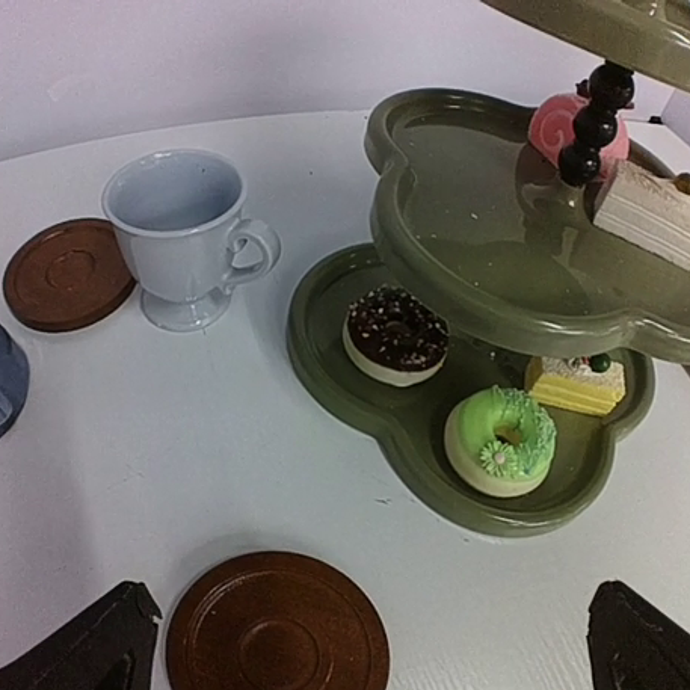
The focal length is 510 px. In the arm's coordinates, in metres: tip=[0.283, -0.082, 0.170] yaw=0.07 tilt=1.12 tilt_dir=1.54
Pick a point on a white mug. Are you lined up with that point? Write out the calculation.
White mug: at (172, 203)
Where the gripper would land, going straight down: (309, 664)
Offset right in the image ≈ -0.113 m
Offset up in the image ≈ 0.250 m
Image right, in the arm's axes = (cos(yaw), sin(yaw)) = (cos(0.07), sin(0.07)) = (0.998, 0.070)
Image up, in the arm's axes = (-sin(yaw), cos(yaw)) = (-0.070, 0.998)
Move = offset right × image right + offset up × image up = -0.113 × (0.998, 0.070) + 0.250 × (-0.070, 0.998) = (-0.130, 0.242) m
Target = tip + move = (0.283, -0.082) + (-0.130, 0.242) = (0.153, 0.160) m
Length of the move = √((-0.130)² + 0.242²) = 0.275 m
Lined up (within 0.02 m)? 0.275 ≥ 0.02, so no
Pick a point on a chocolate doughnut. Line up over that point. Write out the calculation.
Chocolate doughnut: at (394, 338)
Where the gripper would land, going straight down: (309, 664)
Offset right in the image ≈ 0.040 m
Offset up in the image ≈ 0.190 m
Image right, in the arm's axes = (cos(yaw), sin(yaw)) = (cos(0.07), sin(0.07)) = (0.998, 0.070)
Image up, in the arm's axes = (-sin(yaw), cos(yaw)) = (-0.070, 0.998)
Move = offset right × image right + offset up × image up = 0.040 × (0.998, 0.070) + 0.190 × (-0.070, 0.998) = (0.027, 0.192) m
Target = tip + move = (0.283, -0.082) + (0.027, 0.192) = (0.310, 0.110) m
Length of the move = √(0.027² + 0.192²) = 0.194 m
Already lined up (within 0.02 m)? 0.194 ≥ 0.02, so no
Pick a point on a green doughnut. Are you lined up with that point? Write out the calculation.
Green doughnut: at (512, 437)
Where the gripper would land, going straight down: (309, 664)
Offset right in the image ≈ 0.113 m
Offset up in the image ≈ 0.129 m
Image right, in the arm's axes = (cos(yaw), sin(yaw)) = (cos(0.07), sin(0.07)) = (0.998, 0.070)
Image up, in the arm's axes = (-sin(yaw), cos(yaw)) = (-0.070, 0.998)
Move = offset right × image right + offset up × image up = 0.113 × (0.998, 0.070) + 0.129 × (-0.070, 0.998) = (0.104, 0.137) m
Target = tip + move = (0.283, -0.082) + (0.104, 0.137) = (0.387, 0.055) m
Length of the move = √(0.104² + 0.137²) = 0.172 m
Lined up (within 0.02 m)? 0.172 ≥ 0.02, so no
